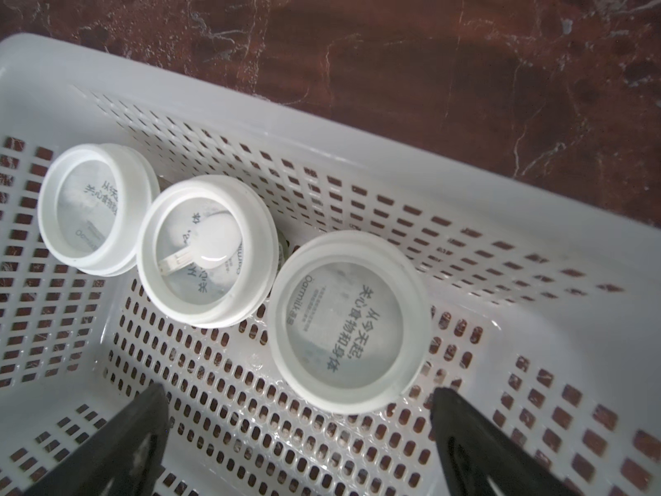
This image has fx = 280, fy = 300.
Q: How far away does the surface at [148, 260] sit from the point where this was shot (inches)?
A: Approx. 5.2 in
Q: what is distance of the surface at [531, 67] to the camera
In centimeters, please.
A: Approx. 18.7 cm
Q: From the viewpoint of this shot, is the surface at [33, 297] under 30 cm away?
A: Yep
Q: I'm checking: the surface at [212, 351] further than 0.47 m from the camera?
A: Nope
